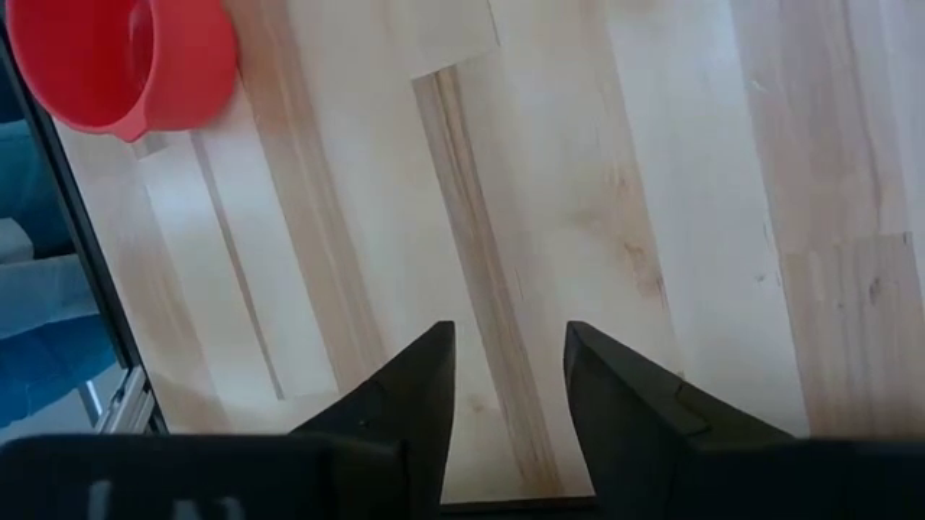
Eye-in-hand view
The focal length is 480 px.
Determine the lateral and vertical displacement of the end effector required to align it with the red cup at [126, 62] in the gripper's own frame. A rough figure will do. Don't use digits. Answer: Left: eighteen centimetres, up: seven centimetres.
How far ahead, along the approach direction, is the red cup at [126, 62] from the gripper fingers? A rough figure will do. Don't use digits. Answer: Sixteen centimetres.
